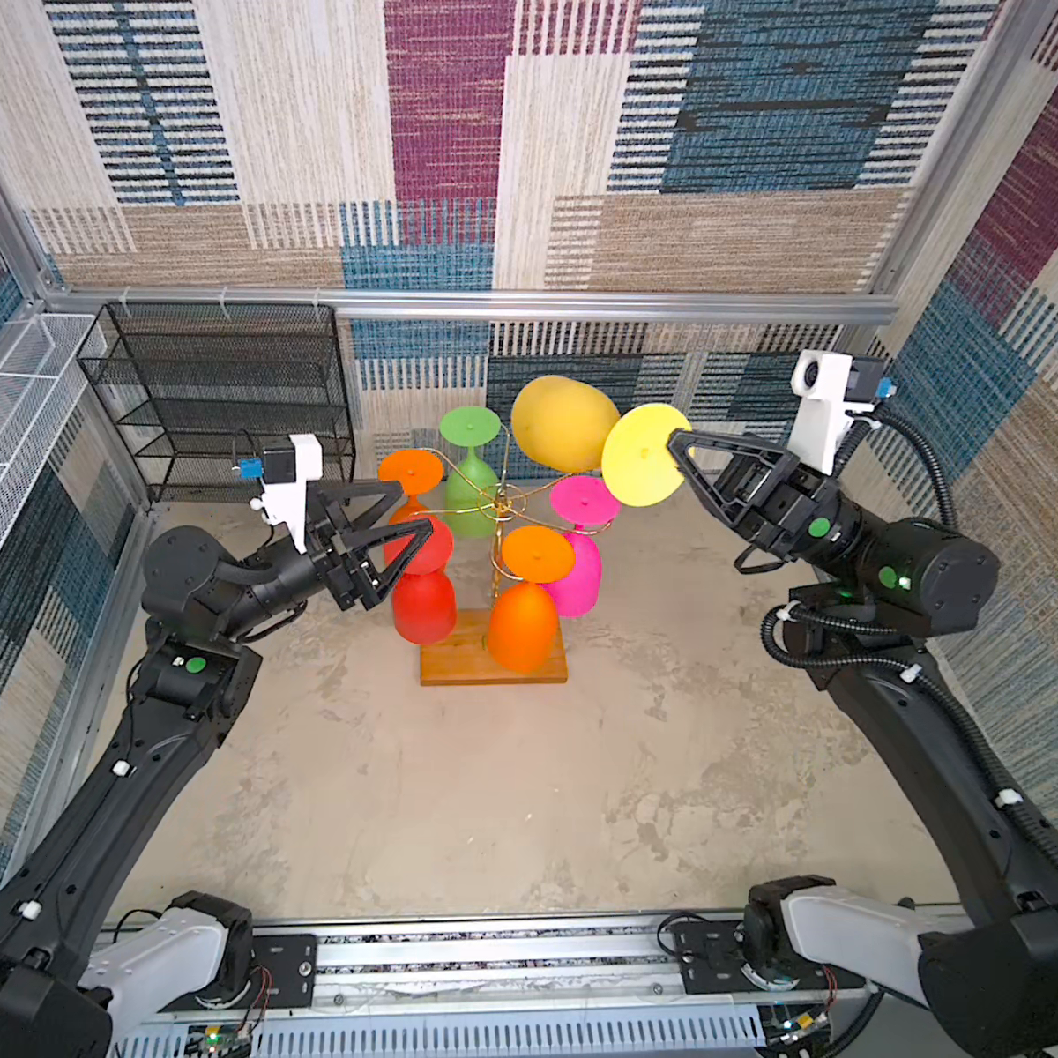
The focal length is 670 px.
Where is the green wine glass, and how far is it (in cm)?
(470, 510), 77.1 cm
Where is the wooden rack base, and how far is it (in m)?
(454, 660), 0.994 m
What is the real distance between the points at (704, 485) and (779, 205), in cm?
62.8
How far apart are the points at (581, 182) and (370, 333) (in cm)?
36.6
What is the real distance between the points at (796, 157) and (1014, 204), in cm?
24.3
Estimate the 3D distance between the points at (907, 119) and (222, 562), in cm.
96.5
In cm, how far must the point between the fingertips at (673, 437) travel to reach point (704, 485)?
4.2
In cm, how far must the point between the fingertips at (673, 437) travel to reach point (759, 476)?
7.0
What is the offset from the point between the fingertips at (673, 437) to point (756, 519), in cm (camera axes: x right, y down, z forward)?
5.6, 6.1, -1.0
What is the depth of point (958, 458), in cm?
85.5
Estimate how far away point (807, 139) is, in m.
0.828
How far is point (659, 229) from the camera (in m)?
0.914
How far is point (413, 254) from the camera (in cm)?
93.9
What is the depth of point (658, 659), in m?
1.007
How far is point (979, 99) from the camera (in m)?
0.777
